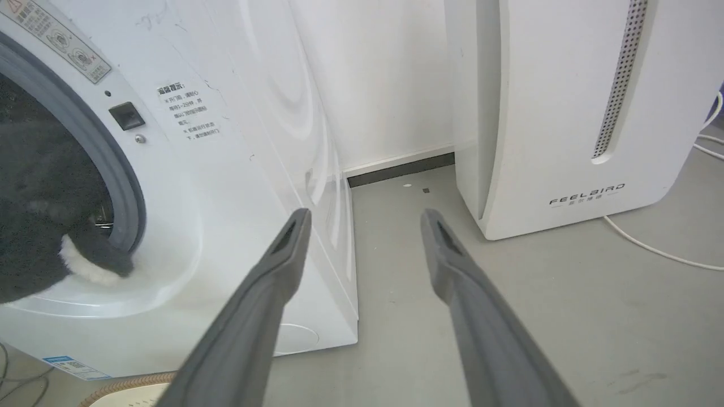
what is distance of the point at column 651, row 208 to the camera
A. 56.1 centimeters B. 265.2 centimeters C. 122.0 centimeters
A.
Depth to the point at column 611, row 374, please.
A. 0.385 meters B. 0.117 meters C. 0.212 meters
A.
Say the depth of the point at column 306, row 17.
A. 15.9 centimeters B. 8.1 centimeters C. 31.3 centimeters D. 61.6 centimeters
D.
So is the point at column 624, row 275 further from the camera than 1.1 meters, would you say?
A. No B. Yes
A.
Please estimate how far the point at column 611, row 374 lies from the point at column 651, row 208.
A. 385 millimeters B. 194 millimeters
A.
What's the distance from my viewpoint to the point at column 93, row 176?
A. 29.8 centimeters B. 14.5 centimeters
A.
